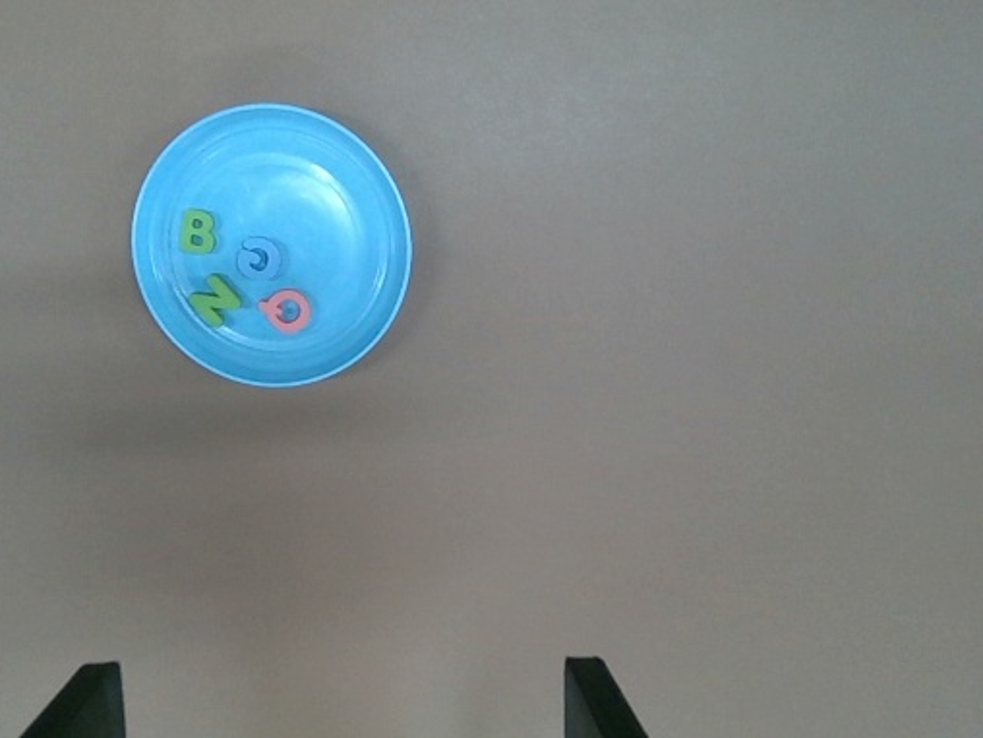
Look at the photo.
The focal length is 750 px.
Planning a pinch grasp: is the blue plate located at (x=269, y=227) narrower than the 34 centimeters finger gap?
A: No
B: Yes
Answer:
B
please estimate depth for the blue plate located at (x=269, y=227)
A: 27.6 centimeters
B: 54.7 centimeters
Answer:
B
